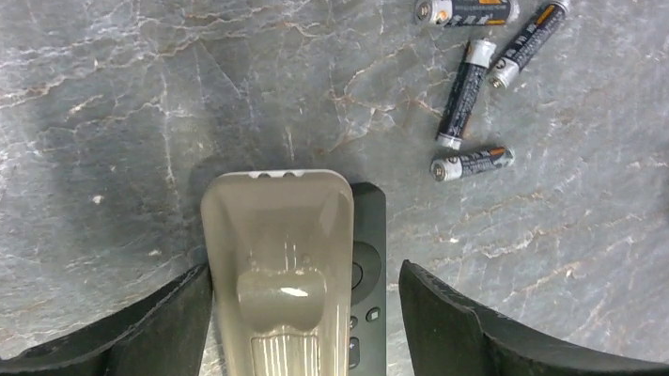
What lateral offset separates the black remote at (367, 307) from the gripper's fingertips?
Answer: Right by 0.027 m.
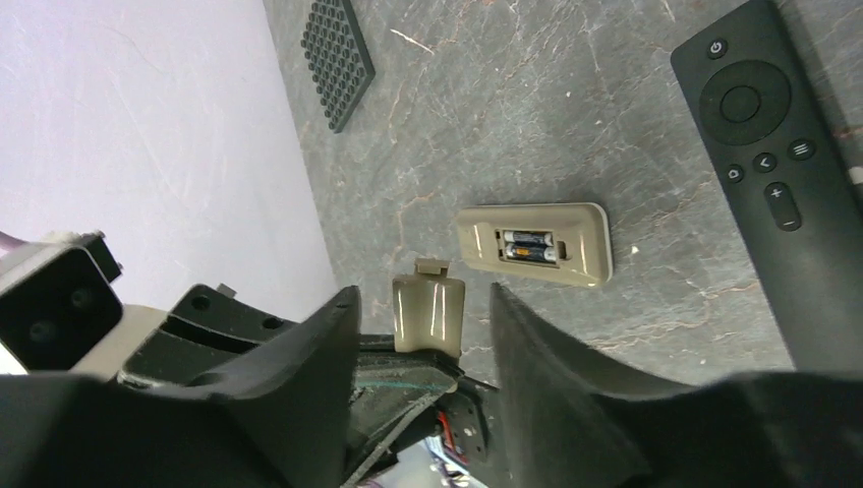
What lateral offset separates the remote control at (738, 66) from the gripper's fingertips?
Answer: Right by 0.122 m.
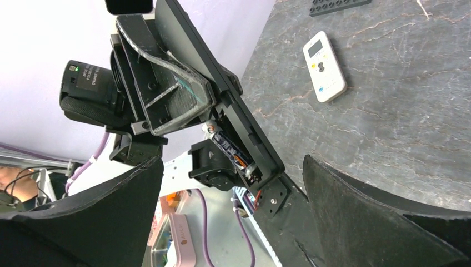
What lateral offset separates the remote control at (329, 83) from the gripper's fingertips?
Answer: Right by 0.153 m.
